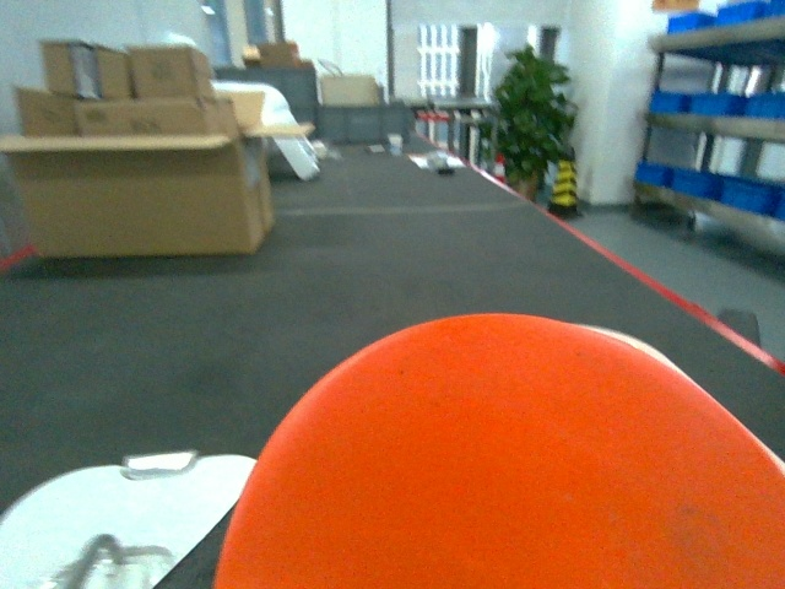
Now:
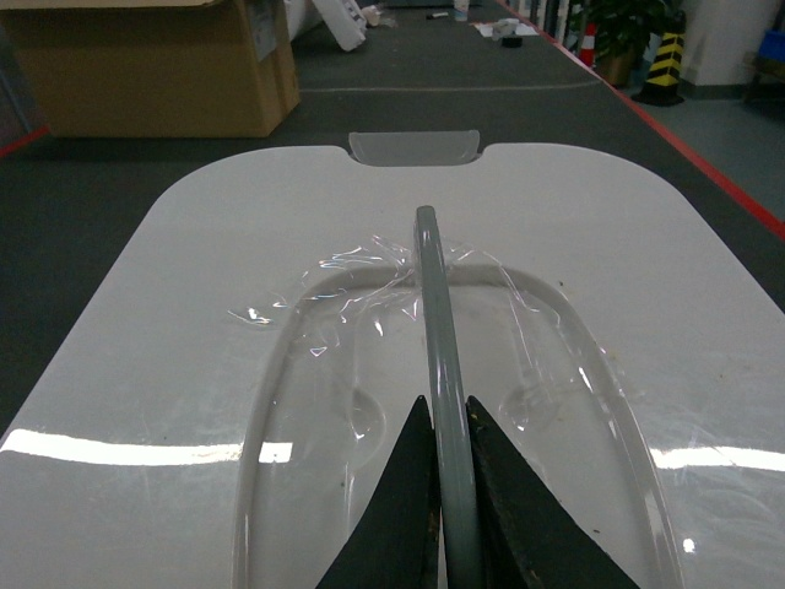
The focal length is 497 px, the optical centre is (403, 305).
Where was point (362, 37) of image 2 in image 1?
[316, 168]
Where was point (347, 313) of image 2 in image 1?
hidden
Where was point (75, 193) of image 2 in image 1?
[78, 307]
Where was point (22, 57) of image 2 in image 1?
[24, 189]
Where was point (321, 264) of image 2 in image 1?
hidden
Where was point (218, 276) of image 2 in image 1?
hidden
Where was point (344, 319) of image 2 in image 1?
hidden
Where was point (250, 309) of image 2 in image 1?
hidden
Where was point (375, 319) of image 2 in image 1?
hidden
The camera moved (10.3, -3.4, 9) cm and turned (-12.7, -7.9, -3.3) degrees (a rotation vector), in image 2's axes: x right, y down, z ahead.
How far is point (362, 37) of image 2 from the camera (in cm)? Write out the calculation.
Match in image 1: (316, 168)
Lens distortion: small
With the camera's turn undone = (316, 168) rotated by (12.7, 7.9, 3.3) degrees = (393, 39)
Parallax in x = 393 - 362 = 31 px
Pixels from centre = 393 - 403 = -10 px
Depth = (focal length * move right - pixels from centre * move ahead) / parallax = (497 * 10.3 - (-10) * 9) / 31 = (5119.1 - (-90)) / 31 = 5209.1 / 31 = 168.0 cm
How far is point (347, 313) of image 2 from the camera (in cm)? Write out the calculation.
Match in image 1: hidden, so can't triangulate
Depth: about 16.4 cm
